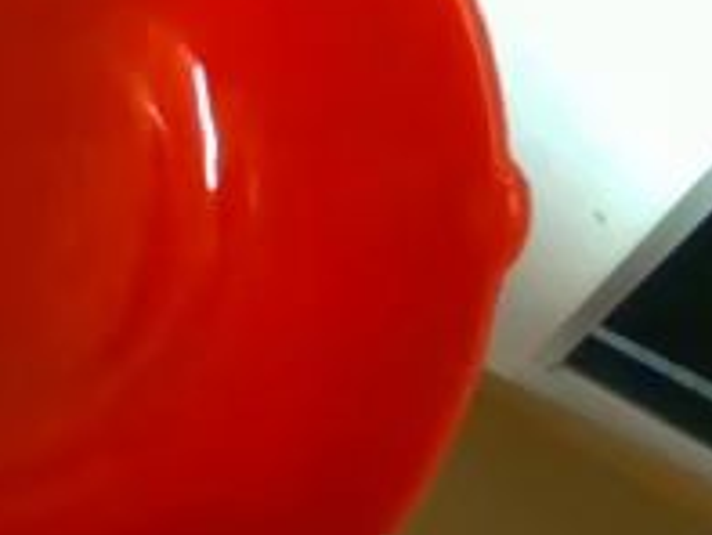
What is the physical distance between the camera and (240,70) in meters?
0.099

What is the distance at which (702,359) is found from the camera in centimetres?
88.4

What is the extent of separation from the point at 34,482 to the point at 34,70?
0.110ft

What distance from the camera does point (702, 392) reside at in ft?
3.023

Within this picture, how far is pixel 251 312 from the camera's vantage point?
10.0 cm

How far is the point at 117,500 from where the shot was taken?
9.1 cm

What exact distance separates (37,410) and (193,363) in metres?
0.014

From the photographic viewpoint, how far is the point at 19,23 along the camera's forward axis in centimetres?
9.3

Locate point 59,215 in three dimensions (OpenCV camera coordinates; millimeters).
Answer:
(-25, -4, 95)

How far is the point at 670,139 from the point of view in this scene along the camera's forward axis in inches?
27.55

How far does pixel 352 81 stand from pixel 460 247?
0.017m

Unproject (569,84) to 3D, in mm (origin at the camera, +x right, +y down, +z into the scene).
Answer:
(117, -104, 700)

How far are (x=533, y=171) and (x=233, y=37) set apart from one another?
27.54 inches

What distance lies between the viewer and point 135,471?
9.3 centimetres

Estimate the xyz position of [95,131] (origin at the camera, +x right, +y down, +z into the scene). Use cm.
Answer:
(-2.2, -1.1, 9.6)

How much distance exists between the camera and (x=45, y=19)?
0.094 meters
